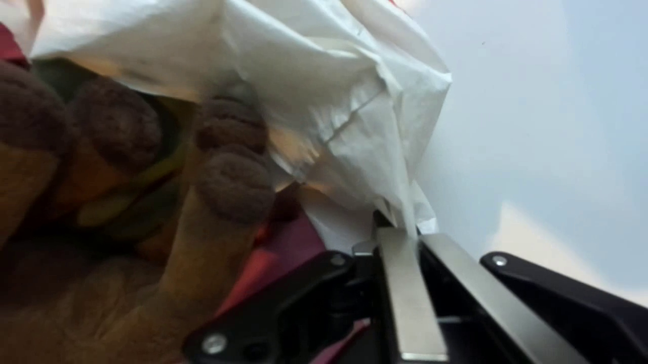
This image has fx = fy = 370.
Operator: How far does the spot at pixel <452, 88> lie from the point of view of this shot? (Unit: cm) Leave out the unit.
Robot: 21.6
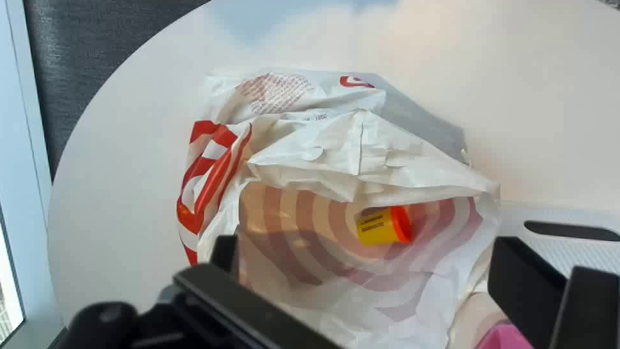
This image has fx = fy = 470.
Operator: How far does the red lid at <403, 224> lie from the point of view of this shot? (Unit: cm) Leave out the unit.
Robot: 58.3
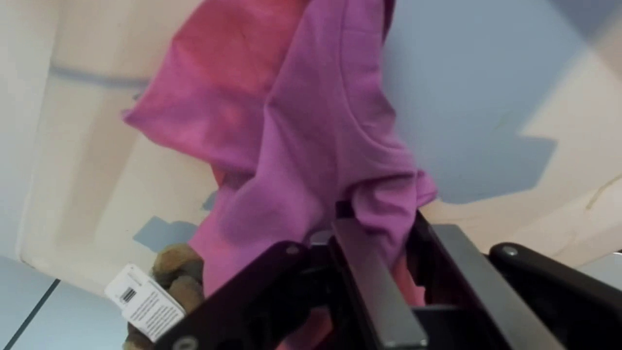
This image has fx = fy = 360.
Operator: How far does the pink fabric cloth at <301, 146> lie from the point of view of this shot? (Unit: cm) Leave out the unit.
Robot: 13.7
